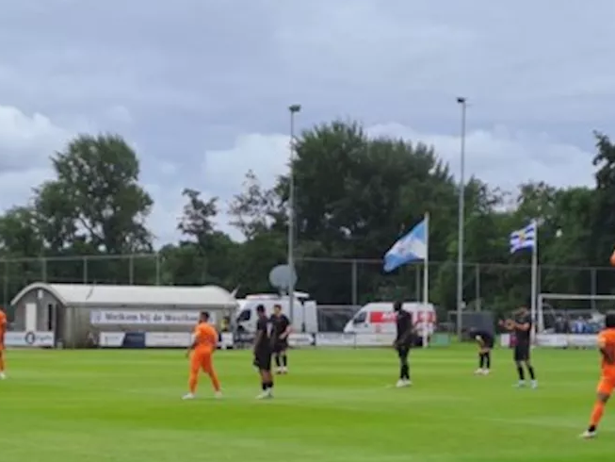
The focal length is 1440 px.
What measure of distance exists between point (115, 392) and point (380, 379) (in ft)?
28.3

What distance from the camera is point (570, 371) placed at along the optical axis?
41.7 m

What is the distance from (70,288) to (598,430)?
50177mm

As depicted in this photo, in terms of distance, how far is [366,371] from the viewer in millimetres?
39129

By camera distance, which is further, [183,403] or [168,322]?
[168,322]

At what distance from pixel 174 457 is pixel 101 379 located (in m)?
18.1

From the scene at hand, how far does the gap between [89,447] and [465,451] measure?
4.38 meters

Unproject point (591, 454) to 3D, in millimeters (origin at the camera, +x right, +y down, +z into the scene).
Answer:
(3227, 2540, 16343)

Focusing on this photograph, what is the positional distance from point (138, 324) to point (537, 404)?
42.9 metres

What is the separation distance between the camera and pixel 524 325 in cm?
3206

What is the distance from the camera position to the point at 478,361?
4546 cm

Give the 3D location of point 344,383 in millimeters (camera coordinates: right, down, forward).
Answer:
(831, 3443, 32487)

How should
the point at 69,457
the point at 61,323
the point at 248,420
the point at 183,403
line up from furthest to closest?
1. the point at 61,323
2. the point at 183,403
3. the point at 248,420
4. the point at 69,457

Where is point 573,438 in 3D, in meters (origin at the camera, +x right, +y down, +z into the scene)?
(3.38, 2.64, 18.33)

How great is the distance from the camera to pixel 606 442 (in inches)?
702

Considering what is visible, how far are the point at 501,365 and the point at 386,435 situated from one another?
2721 centimetres

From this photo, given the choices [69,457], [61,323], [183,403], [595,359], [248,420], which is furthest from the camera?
[61,323]

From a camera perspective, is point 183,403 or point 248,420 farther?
point 183,403

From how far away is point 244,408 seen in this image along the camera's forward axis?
76.4 ft

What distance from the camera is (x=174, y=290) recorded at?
228 feet

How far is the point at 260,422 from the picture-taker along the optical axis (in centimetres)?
2045

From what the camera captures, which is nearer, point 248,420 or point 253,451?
point 253,451

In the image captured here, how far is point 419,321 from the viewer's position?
231ft
